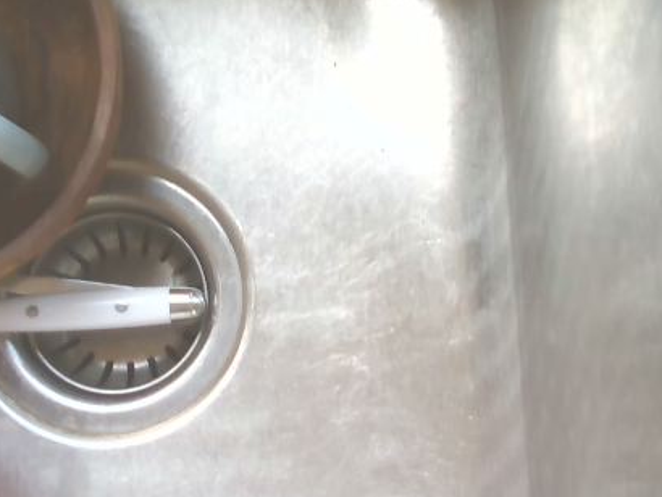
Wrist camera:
Depth estimate for point (225,186), please.
=> 42.4 cm
What's the camera depth reading for point (178,289)?
=> 42.0 cm
distance camera point (210,234)
=> 42.4 cm
From the camera, how far is point (286,21)?
=> 42.9 cm
What depth does the camera see point (167,100) at?
=> 42.6 cm
Estimate how far from the lens point (612,146) is.
=> 29.3 cm
Estimate the camera's range to point (646,341).
=> 27.4 cm
Between point (167,100) and point (225,186), how far is it?
=> 4.4 cm
